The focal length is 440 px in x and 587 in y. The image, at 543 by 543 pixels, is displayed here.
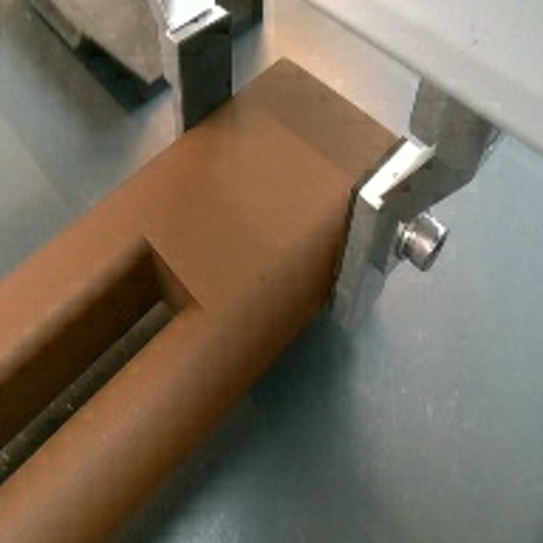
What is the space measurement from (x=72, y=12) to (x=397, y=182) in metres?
0.15

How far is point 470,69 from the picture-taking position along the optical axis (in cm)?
6.6

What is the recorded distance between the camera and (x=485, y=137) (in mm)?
97

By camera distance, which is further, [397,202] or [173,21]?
[173,21]

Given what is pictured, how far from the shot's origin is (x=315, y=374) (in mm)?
151

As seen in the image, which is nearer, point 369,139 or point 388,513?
point 388,513

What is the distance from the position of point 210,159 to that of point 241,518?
86 millimetres

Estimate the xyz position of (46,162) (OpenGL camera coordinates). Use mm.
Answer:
(-100, 36, -193)

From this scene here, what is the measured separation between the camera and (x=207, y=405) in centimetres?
11.6

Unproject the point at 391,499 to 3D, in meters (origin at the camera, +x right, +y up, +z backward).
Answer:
(0.036, -0.052, -0.132)

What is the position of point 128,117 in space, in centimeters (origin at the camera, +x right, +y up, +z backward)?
(-6.8, 5.4, -20.9)

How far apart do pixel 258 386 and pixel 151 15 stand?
0.551 ft

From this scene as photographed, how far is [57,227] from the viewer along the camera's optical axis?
0.574 ft

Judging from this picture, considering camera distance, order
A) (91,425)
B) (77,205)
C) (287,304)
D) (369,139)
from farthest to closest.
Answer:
(77,205), (369,139), (287,304), (91,425)

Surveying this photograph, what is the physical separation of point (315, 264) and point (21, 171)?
5.47 inches

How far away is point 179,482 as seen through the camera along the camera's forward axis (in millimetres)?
131

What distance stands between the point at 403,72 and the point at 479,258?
91 millimetres

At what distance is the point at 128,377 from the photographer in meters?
0.11

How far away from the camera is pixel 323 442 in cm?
14.0

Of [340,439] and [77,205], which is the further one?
[77,205]

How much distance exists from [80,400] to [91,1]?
6.94 inches

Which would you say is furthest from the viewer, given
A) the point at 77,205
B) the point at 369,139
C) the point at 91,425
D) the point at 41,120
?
the point at 41,120

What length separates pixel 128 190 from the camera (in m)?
0.14
